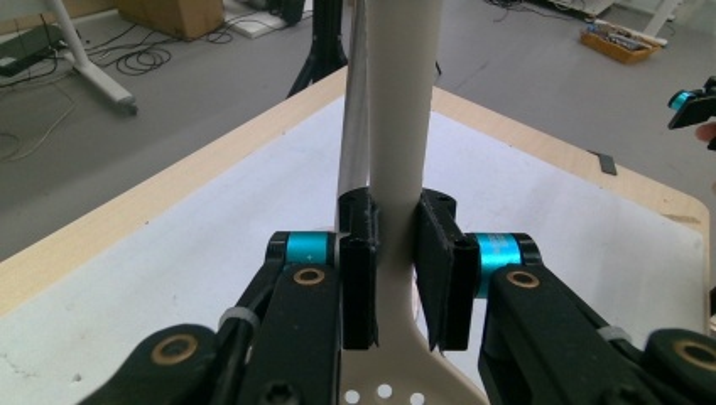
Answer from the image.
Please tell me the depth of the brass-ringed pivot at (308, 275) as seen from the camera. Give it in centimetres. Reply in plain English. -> The estimated depth of the brass-ringed pivot at (308, 275) from the camera is 7 cm.
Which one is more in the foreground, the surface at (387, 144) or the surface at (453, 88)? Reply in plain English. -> Checking the surface at (387, 144) against the surface at (453, 88), the one with less depth is the surface at (387, 144).
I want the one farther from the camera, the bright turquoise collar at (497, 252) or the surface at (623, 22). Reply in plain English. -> Given the bright turquoise collar at (497, 252) and the surface at (623, 22), the farther one from the lens is the surface at (623, 22).
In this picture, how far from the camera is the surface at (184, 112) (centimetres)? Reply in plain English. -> The distance between the lens and the surface at (184, 112) is 153 cm.
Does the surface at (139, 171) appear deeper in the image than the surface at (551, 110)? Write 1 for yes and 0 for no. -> 0
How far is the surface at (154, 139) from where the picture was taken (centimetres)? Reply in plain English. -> The depth of the surface at (154, 139) is 140 cm.
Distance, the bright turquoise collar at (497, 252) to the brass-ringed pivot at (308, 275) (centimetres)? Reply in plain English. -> Measured in 3D, the distance from the bright turquoise collar at (497, 252) to the brass-ringed pivot at (308, 275) is 4 cm.
